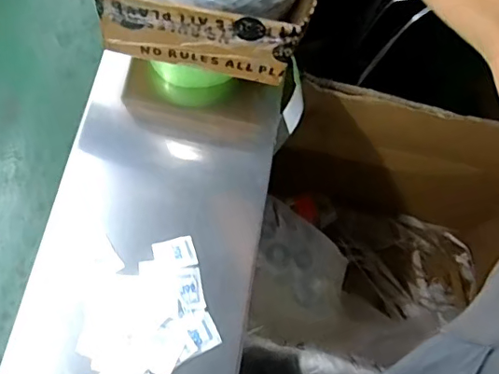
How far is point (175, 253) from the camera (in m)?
0.573
